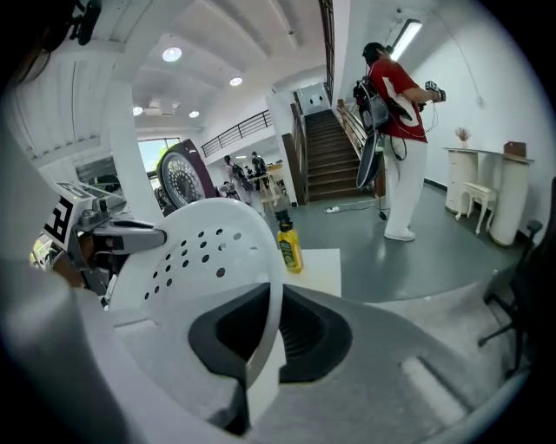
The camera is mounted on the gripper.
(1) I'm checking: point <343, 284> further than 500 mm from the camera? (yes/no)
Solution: Yes.
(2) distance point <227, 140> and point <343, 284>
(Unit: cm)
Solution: 706.1 cm.
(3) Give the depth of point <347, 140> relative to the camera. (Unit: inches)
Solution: 112.7 in.
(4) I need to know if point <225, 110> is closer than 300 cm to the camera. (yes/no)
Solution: No.
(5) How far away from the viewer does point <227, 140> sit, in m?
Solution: 5.681 m.
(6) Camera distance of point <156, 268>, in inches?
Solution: 5.9 in.
